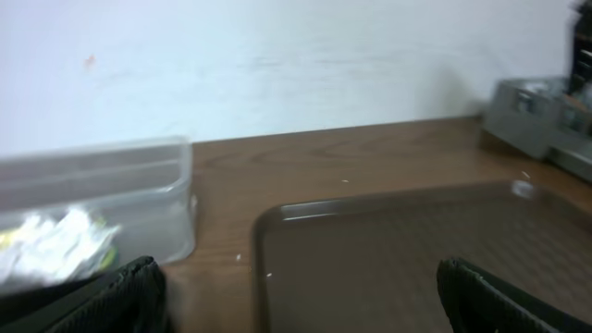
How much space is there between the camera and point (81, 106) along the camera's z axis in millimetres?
536

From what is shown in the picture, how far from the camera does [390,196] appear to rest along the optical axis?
422 mm

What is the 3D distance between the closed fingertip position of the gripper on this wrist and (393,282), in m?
0.239

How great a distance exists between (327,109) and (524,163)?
368 millimetres

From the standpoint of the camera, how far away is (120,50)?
0.508 meters

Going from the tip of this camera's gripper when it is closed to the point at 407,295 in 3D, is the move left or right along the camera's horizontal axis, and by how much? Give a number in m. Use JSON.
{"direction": "right", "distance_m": 0.105}

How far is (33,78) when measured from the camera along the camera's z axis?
501mm

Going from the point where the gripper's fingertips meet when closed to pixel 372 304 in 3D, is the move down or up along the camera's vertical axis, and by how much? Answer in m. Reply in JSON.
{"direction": "down", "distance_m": 0.094}

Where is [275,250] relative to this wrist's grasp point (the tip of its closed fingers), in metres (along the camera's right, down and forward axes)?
(-0.025, 0.060, 0.244)

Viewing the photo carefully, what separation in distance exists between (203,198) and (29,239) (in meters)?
0.193

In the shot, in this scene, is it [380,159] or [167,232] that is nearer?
[167,232]

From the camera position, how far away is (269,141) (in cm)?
60.9

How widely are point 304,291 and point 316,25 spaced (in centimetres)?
46.8

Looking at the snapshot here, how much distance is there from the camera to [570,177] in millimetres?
470

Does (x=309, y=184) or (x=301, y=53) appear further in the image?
(x=301, y=53)

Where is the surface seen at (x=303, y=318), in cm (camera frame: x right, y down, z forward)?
(0.5, 13.5, 26.6)

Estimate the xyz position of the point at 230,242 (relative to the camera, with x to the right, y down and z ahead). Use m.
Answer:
(-0.080, 0.089, 0.354)

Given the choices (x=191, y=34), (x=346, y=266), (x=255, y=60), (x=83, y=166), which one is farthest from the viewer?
(x=255, y=60)

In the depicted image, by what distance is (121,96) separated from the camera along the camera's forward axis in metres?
0.542

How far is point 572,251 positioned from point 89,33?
73.7 centimetres

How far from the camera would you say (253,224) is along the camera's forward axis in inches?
14.58

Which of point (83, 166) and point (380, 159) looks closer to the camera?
point (83, 166)

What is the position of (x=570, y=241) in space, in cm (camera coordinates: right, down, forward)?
(31.4, 8.6, 34.3)

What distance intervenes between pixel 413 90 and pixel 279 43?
0.308 metres

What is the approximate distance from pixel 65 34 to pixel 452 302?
2.081ft

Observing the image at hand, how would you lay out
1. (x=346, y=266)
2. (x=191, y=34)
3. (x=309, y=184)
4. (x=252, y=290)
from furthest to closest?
(x=191, y=34) > (x=309, y=184) > (x=346, y=266) > (x=252, y=290)

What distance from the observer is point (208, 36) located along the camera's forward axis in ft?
1.727
